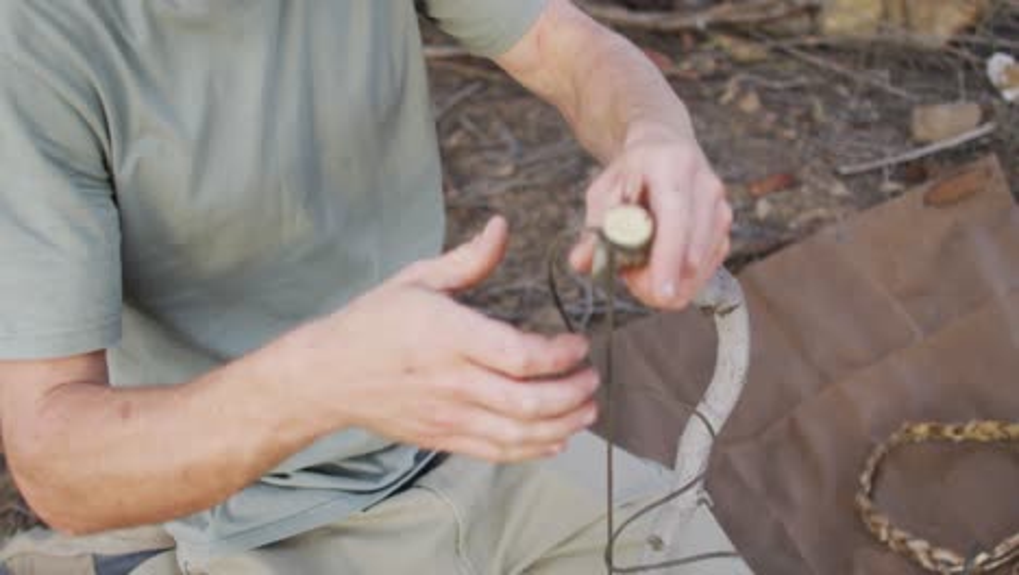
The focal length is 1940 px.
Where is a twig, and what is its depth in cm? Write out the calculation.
Pixel: (917, 153)
Edge pixels: (841, 175), (993, 129)
Size in pixels = √((993 − 841)² + (175 − 129)²) = 159 px
Actual size ≈ 13.2 cm
Distance = focal length × actual size / size in pixels = 1940 × 13.2 / 159 = 161.1 cm
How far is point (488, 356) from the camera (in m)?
0.698
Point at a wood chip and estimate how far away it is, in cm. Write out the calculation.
Pixel: (943, 120)
Edge pixels: (913, 127), (983, 114)
Size in pixels = √((983 − 913)² + (127 − 114)²) = 71 px
Actual size ≈ 5.9 cm
Distance = focal length × actual size / size in pixels = 1940 × 5.9 / 71 = 161.2 cm
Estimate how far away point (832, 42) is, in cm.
178.2
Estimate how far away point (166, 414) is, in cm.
78.2
